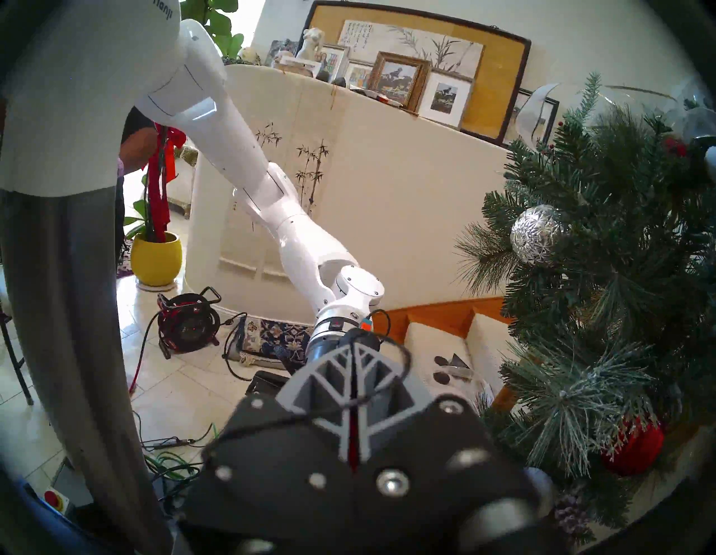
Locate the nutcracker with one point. not in frame
Point to the garland. (x=604, y=294)
